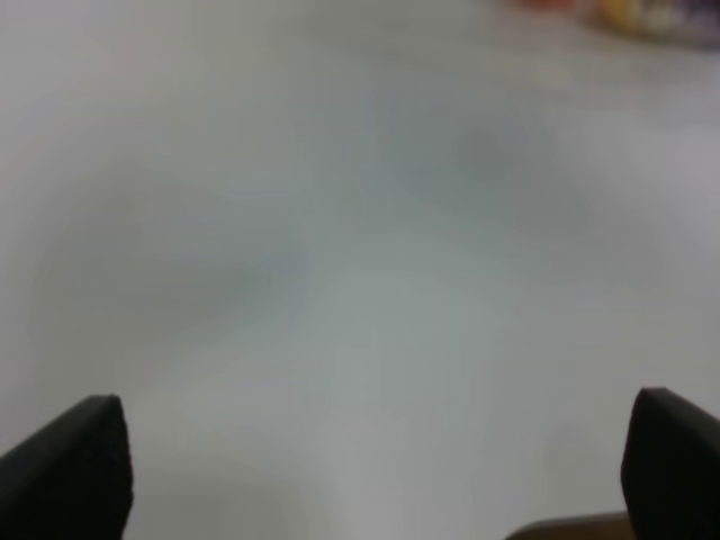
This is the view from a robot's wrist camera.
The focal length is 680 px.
I want to know how far the spot at pixel column 396, row 316 is from the camera. (in cm) A rough figure will do. Leave out the unit.
43

What is the distance between the camera and the spot at pixel column 279, row 23? (in cm) A rough figure will do. Leave out the unit.
56

Distance of the spot at pixel column 82, row 109 from the lens? (in cm) A rough figure will do. Leave out the unit.
50

Estimate the camera's range to the spot at pixel column 558, row 149. (in cm) A rough figure will do. Leave out the unit.
51

The spot at pixel column 411, row 250 is less than 60 centimeters from camera, true? Return a boolean.
True

Looking at this photo, what's the depth of the spot at pixel column 89, row 194? (in cm) A rough figure will do. Leave out the unit.
47

